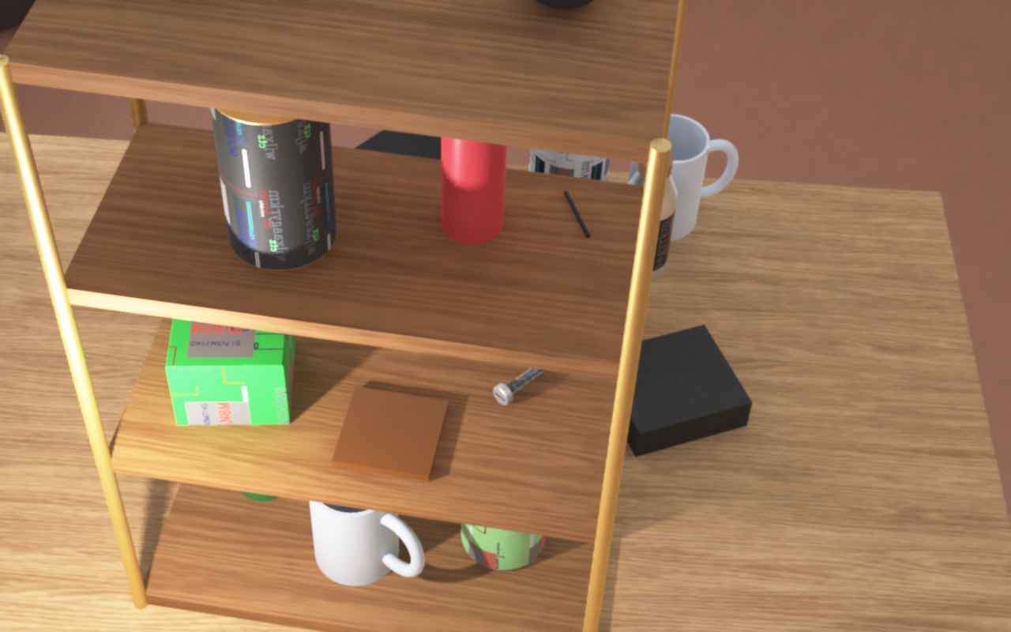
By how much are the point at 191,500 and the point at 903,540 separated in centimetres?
57.0

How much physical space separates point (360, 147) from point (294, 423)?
0.450m

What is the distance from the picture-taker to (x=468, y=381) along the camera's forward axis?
1071 millimetres

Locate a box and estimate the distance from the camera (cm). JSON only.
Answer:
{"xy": [229, 374], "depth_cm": 99.7}

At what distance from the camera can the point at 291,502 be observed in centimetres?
119.7

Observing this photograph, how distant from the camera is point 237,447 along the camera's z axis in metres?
1.023

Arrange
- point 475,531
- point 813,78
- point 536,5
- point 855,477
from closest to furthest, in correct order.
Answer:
1. point 536,5
2. point 475,531
3. point 855,477
4. point 813,78

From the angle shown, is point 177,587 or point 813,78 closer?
point 177,587

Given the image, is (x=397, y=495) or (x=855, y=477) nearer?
(x=397, y=495)

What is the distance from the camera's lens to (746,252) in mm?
1427

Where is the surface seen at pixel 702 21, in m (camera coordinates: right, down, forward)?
(0.362, -0.540, 2.761)

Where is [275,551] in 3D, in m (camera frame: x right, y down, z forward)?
(-0.178, 0.182, 1.165)

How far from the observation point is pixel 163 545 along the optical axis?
1.165 meters

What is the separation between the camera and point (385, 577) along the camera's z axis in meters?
1.153

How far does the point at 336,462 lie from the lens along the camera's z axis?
3.319 feet

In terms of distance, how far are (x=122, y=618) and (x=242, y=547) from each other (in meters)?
0.102

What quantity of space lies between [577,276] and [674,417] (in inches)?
14.29

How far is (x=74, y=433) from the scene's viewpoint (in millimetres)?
1252
